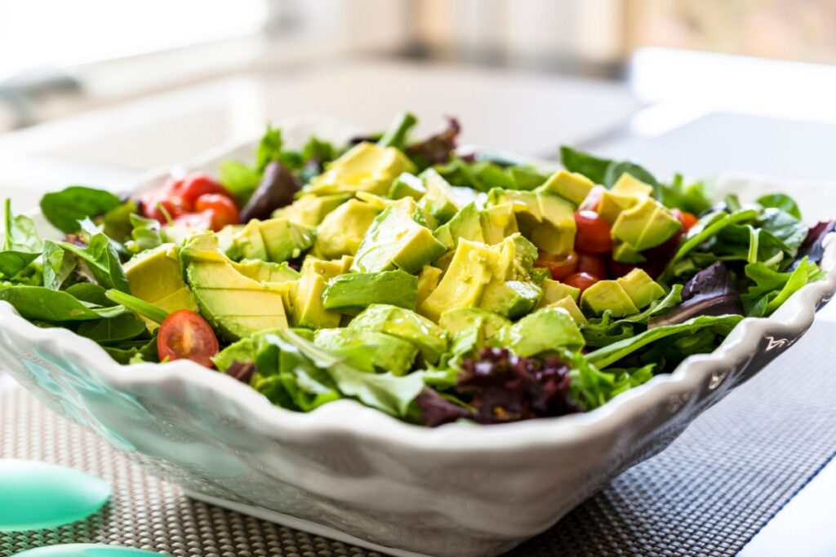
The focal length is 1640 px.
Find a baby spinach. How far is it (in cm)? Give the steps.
Position in the image: (76, 206)
Endpoints: (42, 212), (118, 198)
Span in the image = √((118 − 42)² + (212 − 198)²) = 77 px
Physical span ≈ 3.8 cm
Distance from the camera = focal length × physical span ÷ span in the image = 1640 × 3.8 ÷ 77 = 80.9 cm
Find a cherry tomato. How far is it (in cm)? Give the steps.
Position in the image: (186, 338)
Endpoints: (160, 328), (217, 350)
Span in the image = √((217 − 160)² + (350 − 328)²) = 61 px
Physical span ≈ 2.4 cm
Distance from the camera = focal length × physical span ÷ span in the image = 1640 × 2.4 ÷ 61 = 64.5 cm
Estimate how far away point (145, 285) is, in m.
0.681
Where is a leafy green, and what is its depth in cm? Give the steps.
Position in the image: (659, 335)
Endpoints: (587, 356), (740, 316)
Span in the image = √((740 − 587)² + (356 − 316)²) = 158 px
Physical span ≈ 6.2 cm
Distance from the camera = focal length × physical span ÷ span in the image = 1640 × 6.2 ÷ 158 = 64.4 cm
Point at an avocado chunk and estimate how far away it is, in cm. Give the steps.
Position in the image: (229, 291)
Endpoints: (183, 246), (271, 328)
Span in the image = √((271 − 183)² + (328 − 246)²) = 120 px
Physical span ≈ 4.8 cm
Distance from the camera = focal length × physical span ÷ span in the image = 1640 × 4.8 ÷ 120 = 65.6 cm
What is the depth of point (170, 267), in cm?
68.1
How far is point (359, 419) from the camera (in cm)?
54.0
